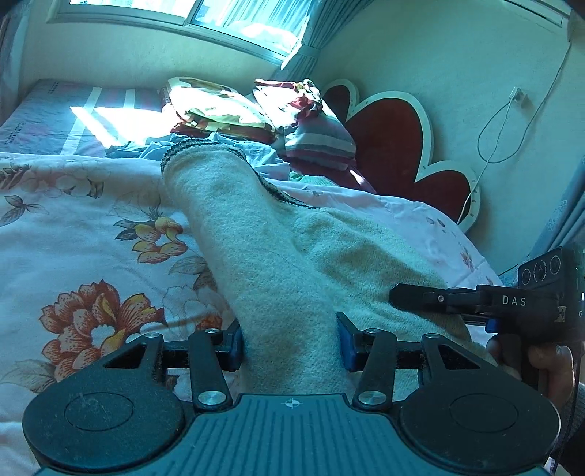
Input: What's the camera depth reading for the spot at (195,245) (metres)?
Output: 0.27 m.
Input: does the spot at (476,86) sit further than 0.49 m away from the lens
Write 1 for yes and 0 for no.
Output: 1
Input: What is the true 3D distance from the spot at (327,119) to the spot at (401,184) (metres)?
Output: 0.55 m.
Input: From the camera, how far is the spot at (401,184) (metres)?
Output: 1.44 m.
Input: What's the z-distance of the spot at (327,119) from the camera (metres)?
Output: 1.31 m.
